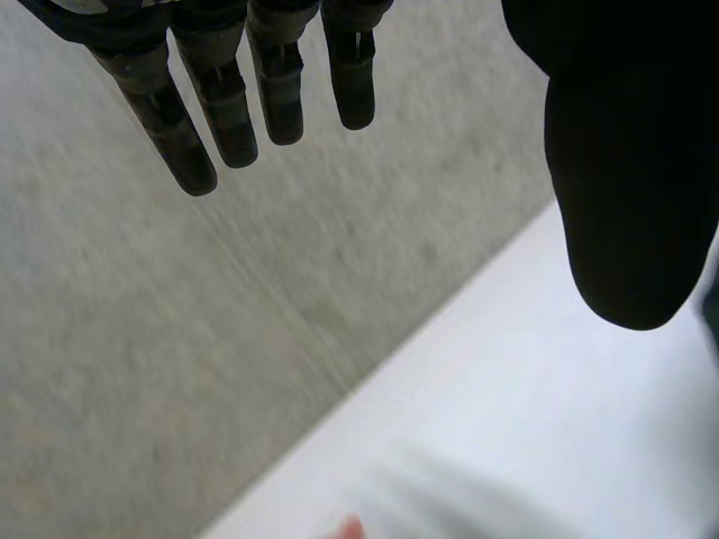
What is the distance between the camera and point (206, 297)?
1.673 feet

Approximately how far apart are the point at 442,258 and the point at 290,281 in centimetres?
22.8

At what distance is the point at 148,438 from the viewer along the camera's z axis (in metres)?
0.470

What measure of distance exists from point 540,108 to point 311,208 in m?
0.468

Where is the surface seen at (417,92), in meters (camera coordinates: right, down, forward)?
(0.085, -0.272, 0.662)

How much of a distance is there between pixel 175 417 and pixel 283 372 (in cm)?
12.8

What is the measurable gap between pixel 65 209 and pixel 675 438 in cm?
55.2

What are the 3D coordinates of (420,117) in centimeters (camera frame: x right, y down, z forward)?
(9.0, -23.4, 66.0)

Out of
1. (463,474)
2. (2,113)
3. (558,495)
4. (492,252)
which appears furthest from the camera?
(492,252)

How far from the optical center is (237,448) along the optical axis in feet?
1.651

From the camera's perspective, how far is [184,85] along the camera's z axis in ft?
1.733

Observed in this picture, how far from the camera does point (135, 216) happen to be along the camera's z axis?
0.491 metres

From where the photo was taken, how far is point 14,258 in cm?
44.2

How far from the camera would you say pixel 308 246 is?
0.566 metres

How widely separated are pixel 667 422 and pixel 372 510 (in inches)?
7.92

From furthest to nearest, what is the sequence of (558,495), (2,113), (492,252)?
(492,252), (2,113), (558,495)

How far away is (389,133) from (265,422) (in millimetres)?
425

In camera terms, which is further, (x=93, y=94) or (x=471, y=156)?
(x=471, y=156)

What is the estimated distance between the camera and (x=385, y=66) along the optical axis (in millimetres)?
646

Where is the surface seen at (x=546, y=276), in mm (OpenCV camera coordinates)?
(206, 4, 487)

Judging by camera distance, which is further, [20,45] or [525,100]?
[525,100]

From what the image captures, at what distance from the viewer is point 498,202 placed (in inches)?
27.51

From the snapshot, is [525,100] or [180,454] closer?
[180,454]
